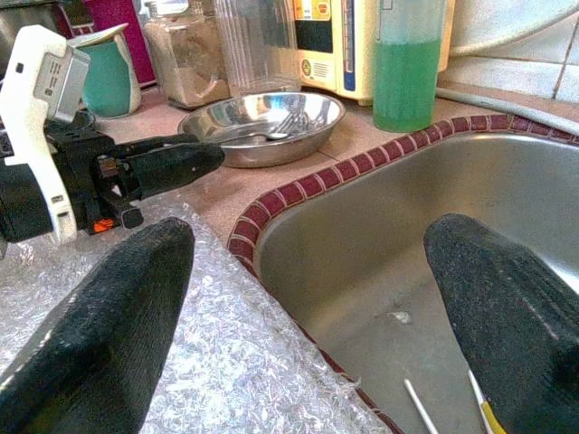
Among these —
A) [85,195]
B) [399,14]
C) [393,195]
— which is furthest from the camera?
[393,195]

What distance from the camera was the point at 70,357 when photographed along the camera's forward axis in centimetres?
5.3

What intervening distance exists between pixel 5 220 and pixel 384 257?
317 millimetres

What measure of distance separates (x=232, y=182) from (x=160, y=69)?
0.280 meters

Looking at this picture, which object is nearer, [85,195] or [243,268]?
[243,268]

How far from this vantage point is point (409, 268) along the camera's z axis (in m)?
0.397

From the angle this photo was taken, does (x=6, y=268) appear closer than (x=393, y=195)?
Yes

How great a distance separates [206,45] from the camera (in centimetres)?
44.5

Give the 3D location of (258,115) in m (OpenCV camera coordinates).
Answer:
(-0.035, -0.109, 0.414)

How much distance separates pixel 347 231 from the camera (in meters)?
0.333

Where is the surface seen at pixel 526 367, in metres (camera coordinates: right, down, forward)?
(0.041, 0.027, 0.062)

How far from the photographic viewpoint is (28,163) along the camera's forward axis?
191mm

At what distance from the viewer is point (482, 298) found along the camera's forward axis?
7.3cm

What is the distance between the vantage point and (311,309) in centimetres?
34.3

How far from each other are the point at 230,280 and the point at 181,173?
10.3 cm

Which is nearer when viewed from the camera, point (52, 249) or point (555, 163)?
point (52, 249)

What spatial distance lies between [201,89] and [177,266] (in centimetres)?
42.6

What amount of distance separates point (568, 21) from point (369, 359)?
1.272 ft

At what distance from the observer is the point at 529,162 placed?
1.151ft

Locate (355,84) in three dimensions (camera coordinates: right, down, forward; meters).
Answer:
(0.072, -0.136, 0.388)

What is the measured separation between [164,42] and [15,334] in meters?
0.391

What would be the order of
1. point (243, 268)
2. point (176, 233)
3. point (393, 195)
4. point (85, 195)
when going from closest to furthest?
point (176, 233), point (243, 268), point (85, 195), point (393, 195)

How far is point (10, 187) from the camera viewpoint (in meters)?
0.188
